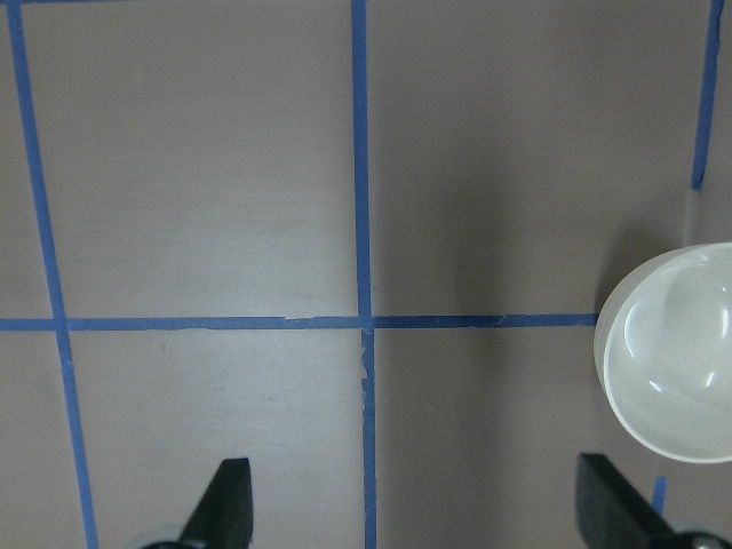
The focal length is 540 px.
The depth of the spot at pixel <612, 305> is 0.361 m.
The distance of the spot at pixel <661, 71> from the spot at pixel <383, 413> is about 0.329 m.
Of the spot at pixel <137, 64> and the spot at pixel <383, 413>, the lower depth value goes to the spot at pixel <137, 64>.
